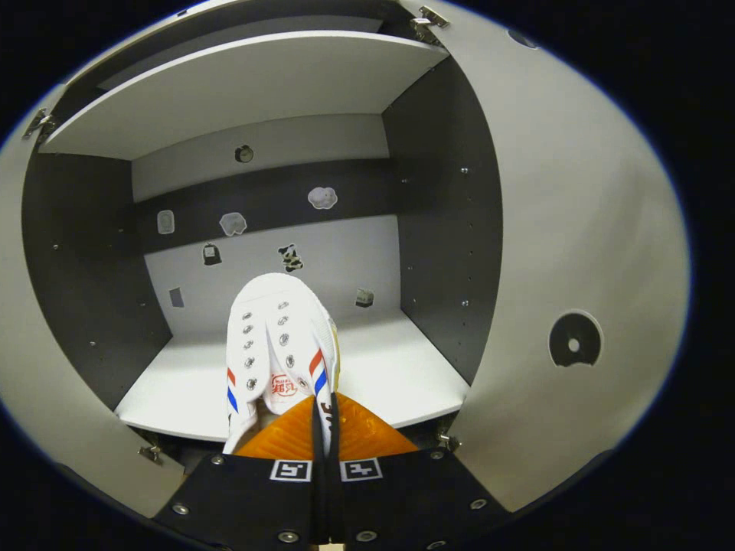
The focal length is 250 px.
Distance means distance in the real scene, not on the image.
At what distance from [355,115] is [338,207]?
0.685ft

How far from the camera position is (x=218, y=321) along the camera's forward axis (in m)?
0.412

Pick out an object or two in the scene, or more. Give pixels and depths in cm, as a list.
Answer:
- white shoe (280, 353): 14.3 cm

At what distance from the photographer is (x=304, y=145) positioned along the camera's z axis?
355 mm

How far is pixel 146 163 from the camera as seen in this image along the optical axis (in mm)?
262

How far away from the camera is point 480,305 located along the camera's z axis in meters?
0.246

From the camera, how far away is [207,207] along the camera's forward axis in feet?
1.116

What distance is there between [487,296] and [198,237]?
451 millimetres

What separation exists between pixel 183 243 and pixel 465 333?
483 millimetres

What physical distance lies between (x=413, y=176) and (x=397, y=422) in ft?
1.227

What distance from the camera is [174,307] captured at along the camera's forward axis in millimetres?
374

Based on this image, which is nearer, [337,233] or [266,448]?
[266,448]

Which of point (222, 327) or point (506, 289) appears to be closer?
point (506, 289)

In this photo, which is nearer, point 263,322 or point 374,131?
point 263,322

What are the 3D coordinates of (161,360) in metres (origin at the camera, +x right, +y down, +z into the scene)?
(-0.369, 0.181, 0.298)

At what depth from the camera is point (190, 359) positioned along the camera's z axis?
1.052 ft

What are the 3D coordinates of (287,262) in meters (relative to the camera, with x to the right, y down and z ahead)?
(-0.142, -0.028, 0.417)

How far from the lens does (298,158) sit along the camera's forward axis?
1.183 ft
